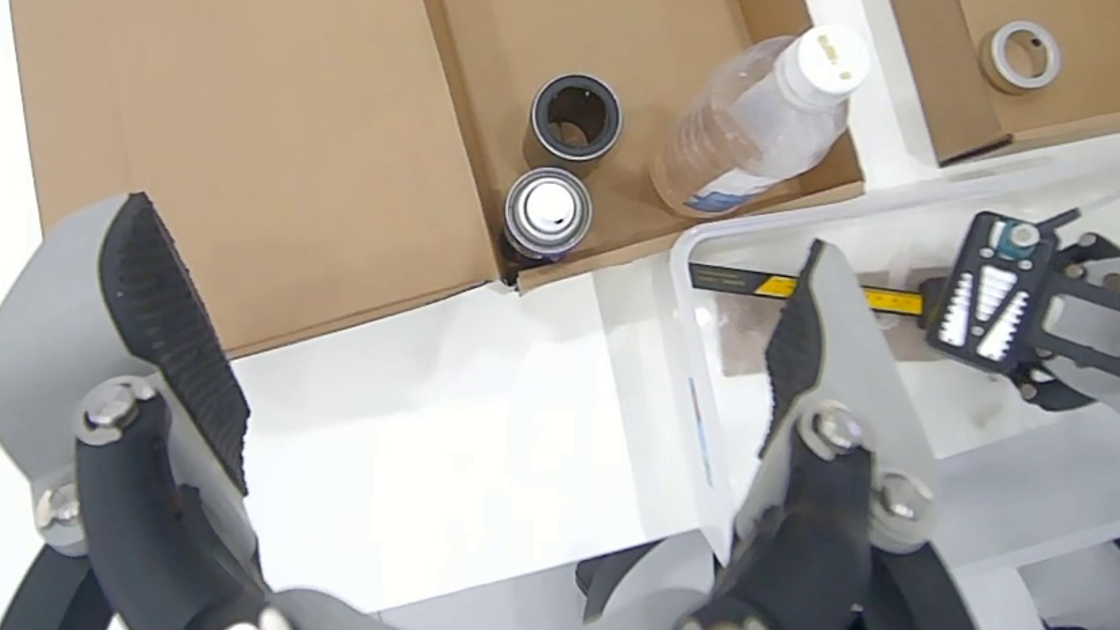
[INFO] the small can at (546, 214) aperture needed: 43mm
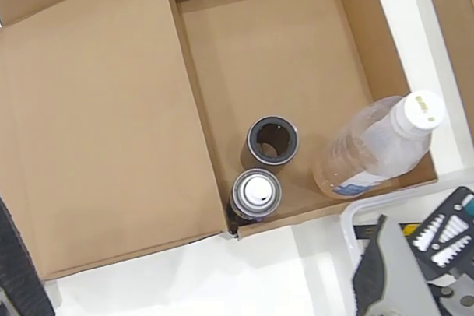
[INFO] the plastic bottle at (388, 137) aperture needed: 61mm
